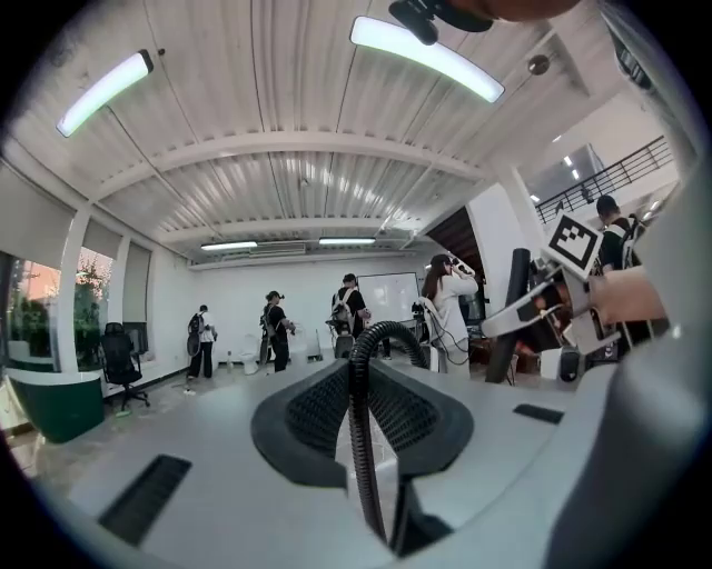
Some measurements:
Of pixel <437, 203> and pixel <249, 249>, which sits deeper in the scene?
Pixel <249, 249>.
Checking: how far is pixel <238, 263> from pixel <340, 301>?
~2.9 m.
Camera distance of pixel <340, 301>?
~2.3 m.
Find the distance between pixel <307, 293> and the camera.
~4.0 m.
Camera-to-pixel <267, 195> range?
~2.1 m.
